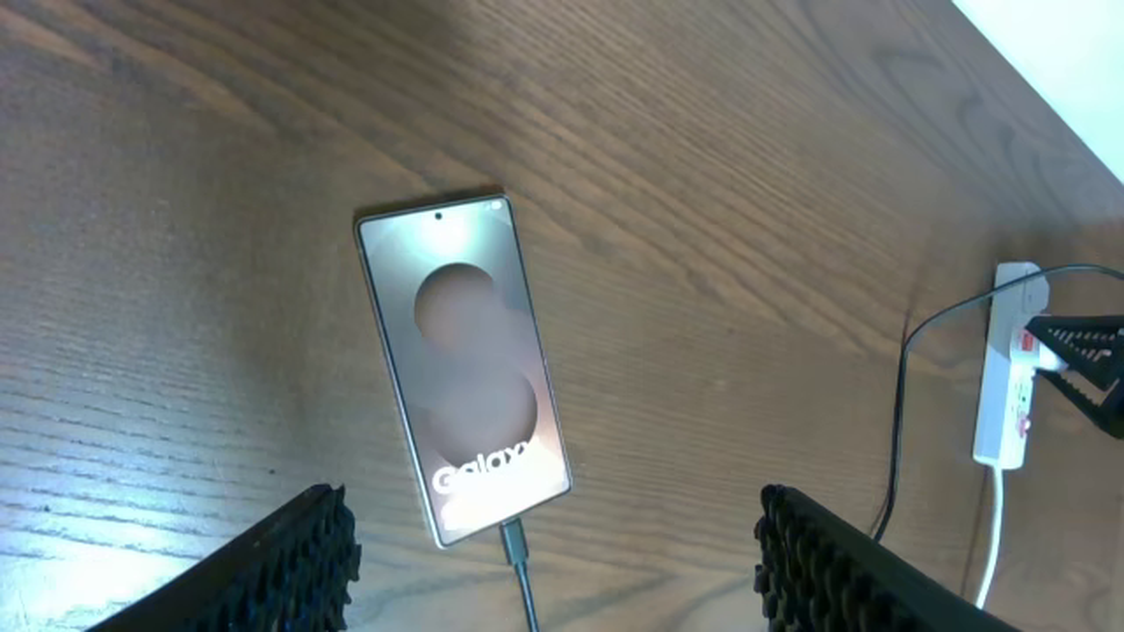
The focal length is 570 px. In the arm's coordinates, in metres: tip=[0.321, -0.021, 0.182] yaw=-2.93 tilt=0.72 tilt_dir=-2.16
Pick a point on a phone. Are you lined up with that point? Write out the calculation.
Phone: pixel (439, 251)
Going straight down, the gripper lands at: (339, 395)
Error right in the picture ≈ 0.042 m
Error up in the picture ≈ 0.067 m
Picture right, in the arm's axes = (cos(yaw), sin(yaw)) = (cos(-2.93), sin(-2.93)) = (-0.978, -0.210)
Picture up, in the arm's axes = (-sin(yaw), cos(yaw)) = (0.210, -0.978)
Move = error right × picture right + error up × picture up = 0.042 × (-0.978, -0.210) + 0.067 × (0.210, -0.978) = (-0.027, -0.074) m
Target = tip + move = (0.321, -0.021) + (-0.027, -0.074) = (0.294, -0.095) m
Distance to move = √((-0.027)² + (-0.074)²) = 0.079 m
Lined up (within 0.02 m)? 0.079 ≥ 0.02, so no
